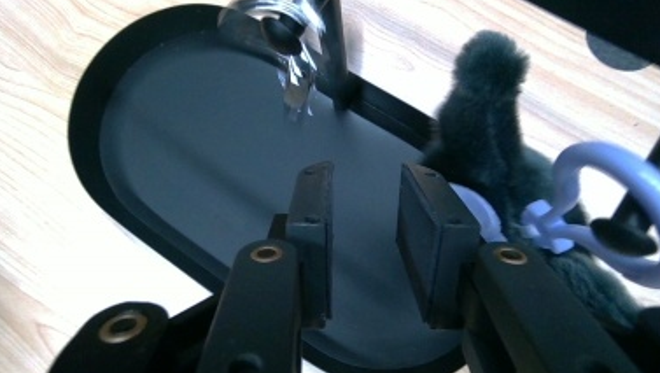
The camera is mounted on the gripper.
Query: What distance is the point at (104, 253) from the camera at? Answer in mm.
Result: Somewhere near 255 millimeters.
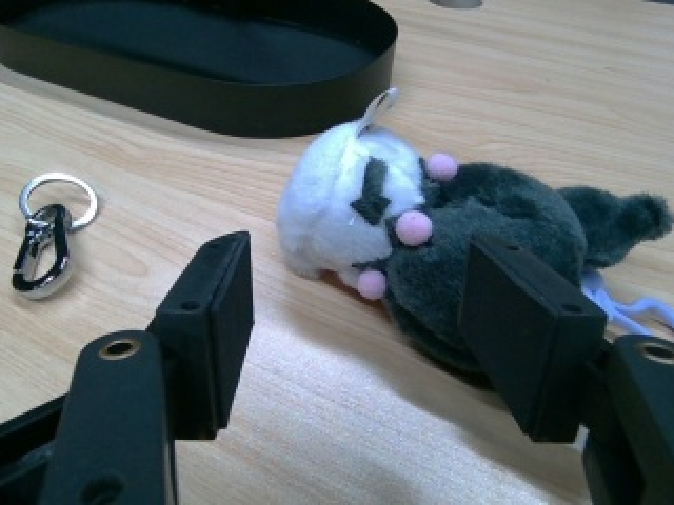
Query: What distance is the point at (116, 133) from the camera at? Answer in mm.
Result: Somewhere near 240 millimeters.
